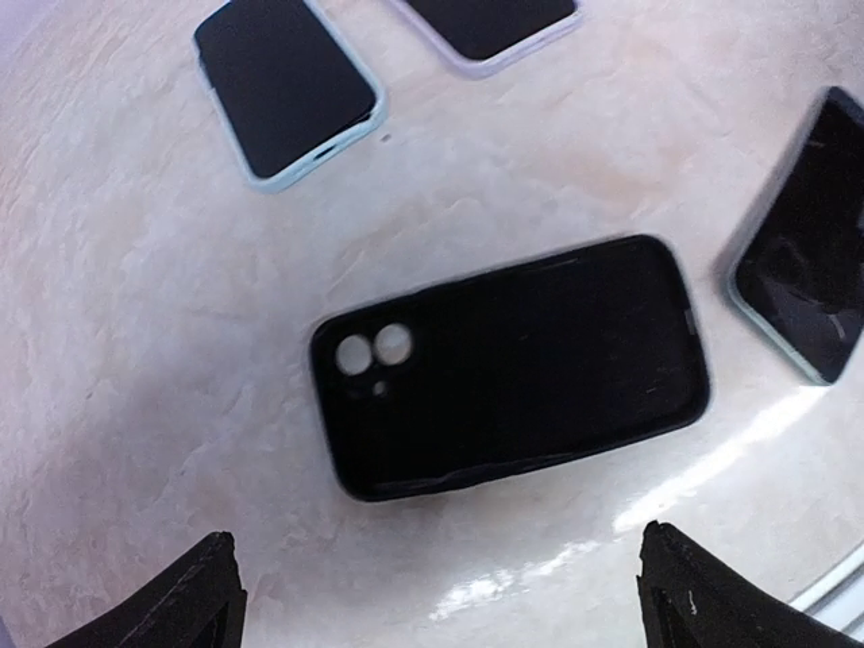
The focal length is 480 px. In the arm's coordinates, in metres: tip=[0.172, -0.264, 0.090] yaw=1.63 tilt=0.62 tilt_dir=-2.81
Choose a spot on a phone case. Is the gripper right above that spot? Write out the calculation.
Phone case: at (473, 68)
Spot straight below the gripper: (481, 485)
Gap right in the image ≈ 0.006 m
Gap up in the image ≈ 0.178 m
Image right, in the arm's axes = (cos(yaw), sin(yaw)) = (cos(1.63), sin(1.63)) = (-0.059, 0.998)
Image up, in the arm's axes = (-sin(yaw), cos(yaw)) = (-0.998, -0.059)
Move = gap right × image right + gap up × image up = 0.006 × (-0.059, 0.998) + 0.178 × (-0.998, -0.059) = (-0.178, -0.005) m
New position = tip + move = (0.172, -0.264) + (-0.178, -0.005) = (-0.006, -0.269) m
Distance to move = √((-0.178)² + (-0.005)²) = 0.178 m
Lined up (within 0.02 m)? 0.178 ≥ 0.02, so no
